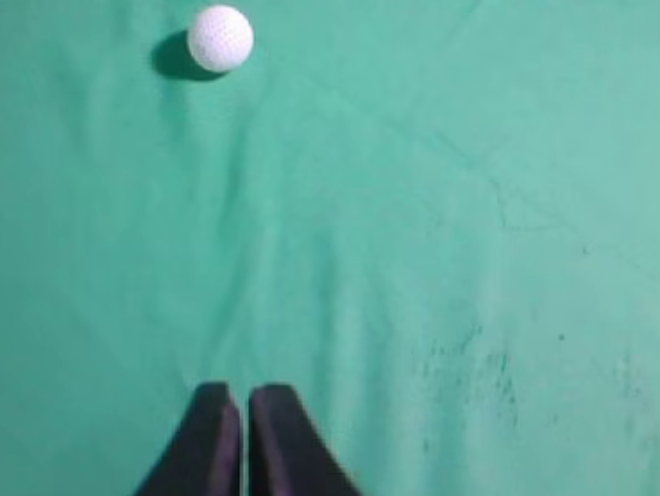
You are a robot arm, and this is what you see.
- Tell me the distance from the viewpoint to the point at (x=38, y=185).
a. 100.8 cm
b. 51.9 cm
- b
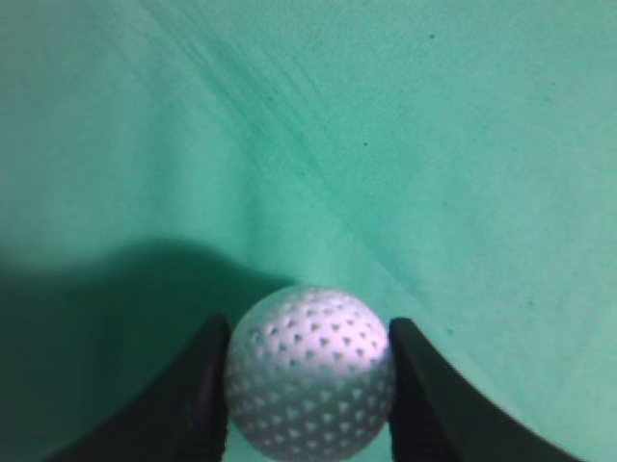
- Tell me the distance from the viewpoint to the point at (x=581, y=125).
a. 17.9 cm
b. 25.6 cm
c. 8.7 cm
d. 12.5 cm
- a
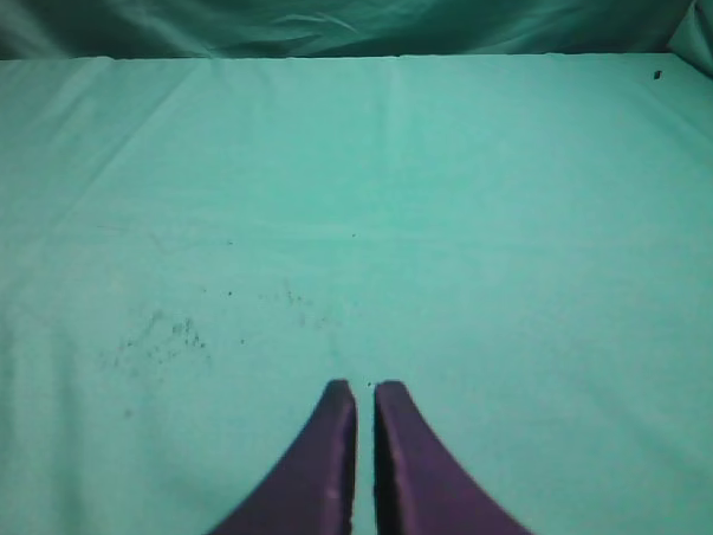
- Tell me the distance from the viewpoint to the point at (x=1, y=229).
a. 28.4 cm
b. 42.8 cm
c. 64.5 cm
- b
